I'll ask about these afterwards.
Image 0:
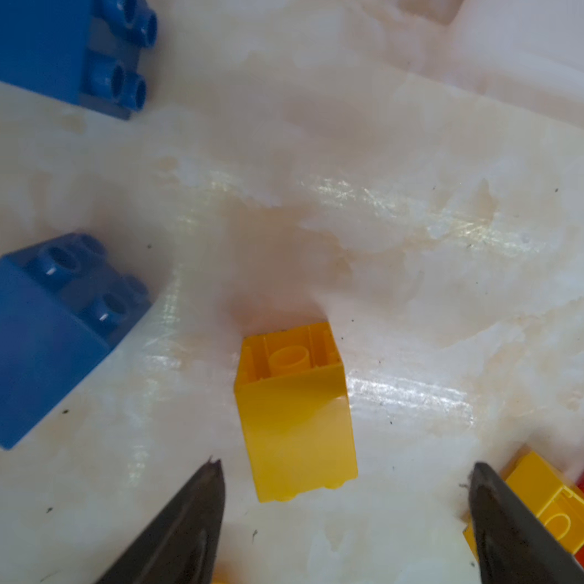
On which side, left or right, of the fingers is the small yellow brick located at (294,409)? Left
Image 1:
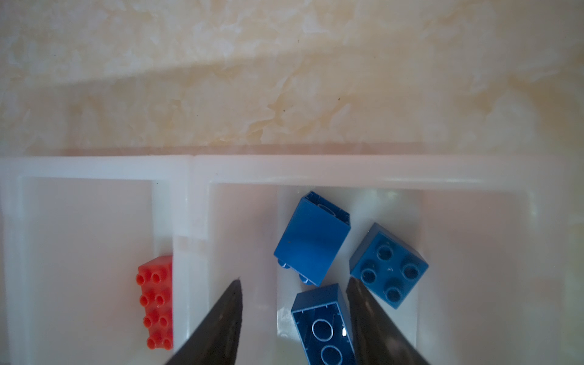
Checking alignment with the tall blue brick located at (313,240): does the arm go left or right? Right
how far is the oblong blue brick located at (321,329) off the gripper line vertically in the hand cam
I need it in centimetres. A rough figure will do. 6 centimeters down
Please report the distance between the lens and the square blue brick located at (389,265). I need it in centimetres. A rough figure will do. 12 centimeters
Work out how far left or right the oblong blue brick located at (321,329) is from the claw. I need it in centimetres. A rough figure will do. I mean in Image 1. 2 centimeters right
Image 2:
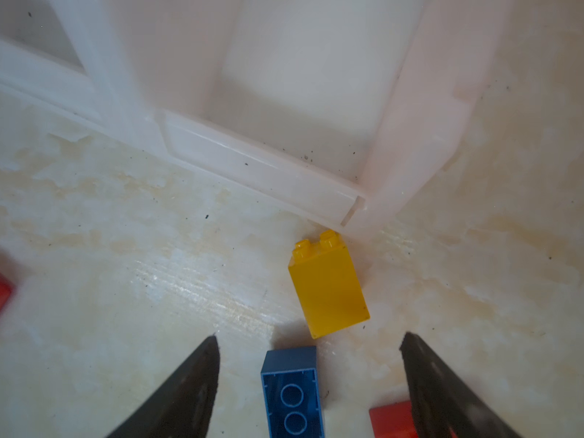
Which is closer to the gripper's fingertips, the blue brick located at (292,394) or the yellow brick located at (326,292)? The yellow brick
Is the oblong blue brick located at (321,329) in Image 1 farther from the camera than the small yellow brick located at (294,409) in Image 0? Yes
